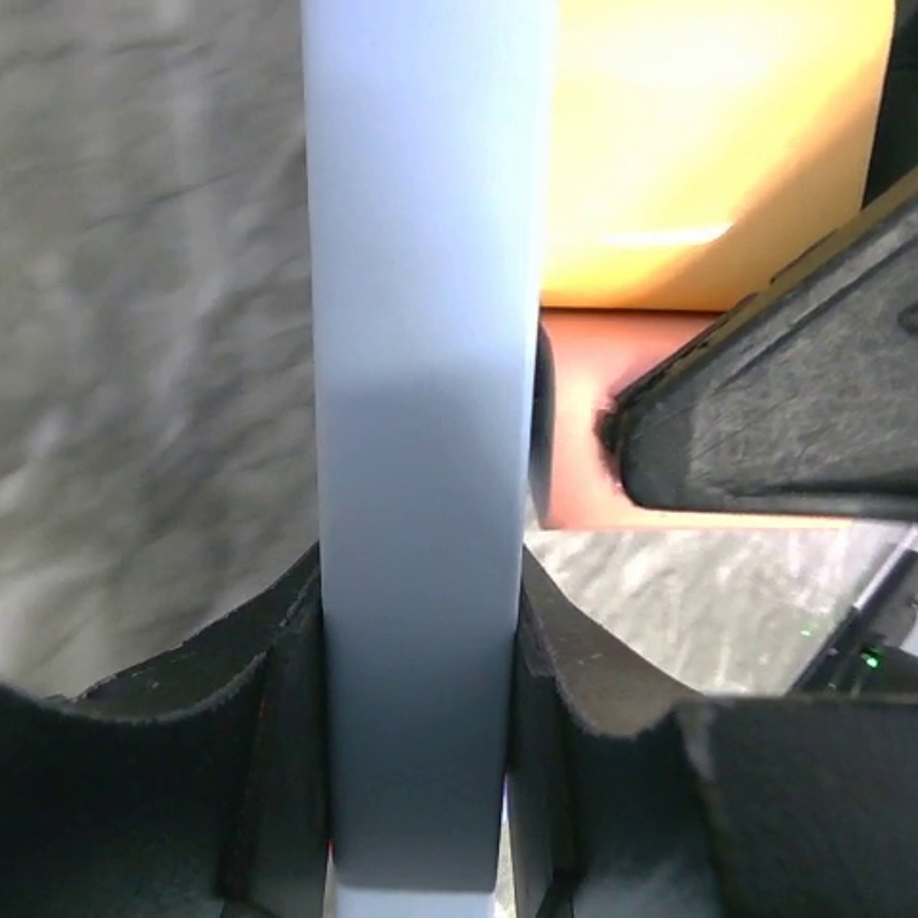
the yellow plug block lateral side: right
